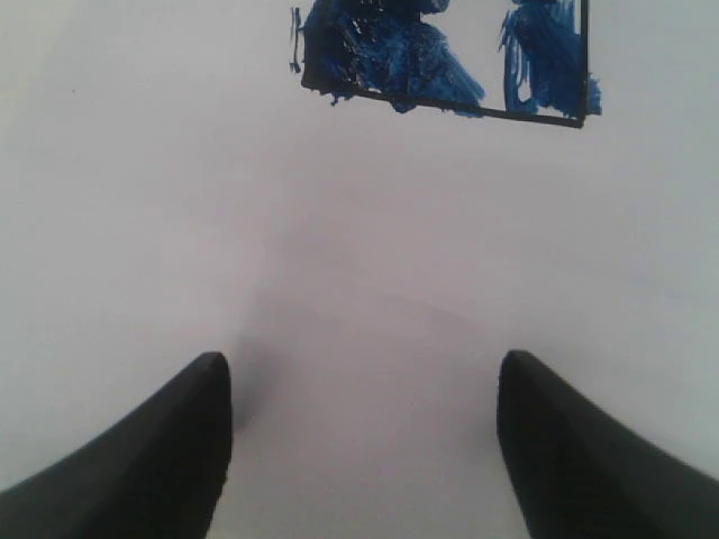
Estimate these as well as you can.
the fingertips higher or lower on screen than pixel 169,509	higher
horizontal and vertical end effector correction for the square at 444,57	24 millimeters to the right and 66 millimeters up
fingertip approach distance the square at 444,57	71 millimeters
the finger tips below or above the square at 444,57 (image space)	below
